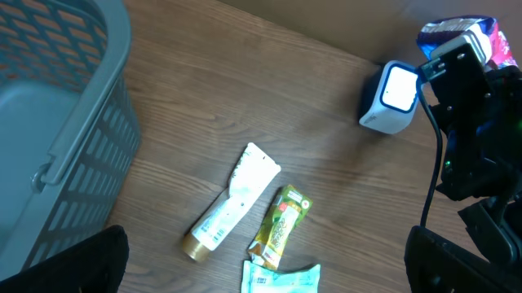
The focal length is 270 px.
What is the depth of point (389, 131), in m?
0.552
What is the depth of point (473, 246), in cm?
54.2
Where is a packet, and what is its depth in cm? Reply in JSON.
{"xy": [290, 206], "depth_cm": 44.1}
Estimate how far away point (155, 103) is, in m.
0.487
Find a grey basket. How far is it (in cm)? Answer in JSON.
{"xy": [69, 129], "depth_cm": 19.0}
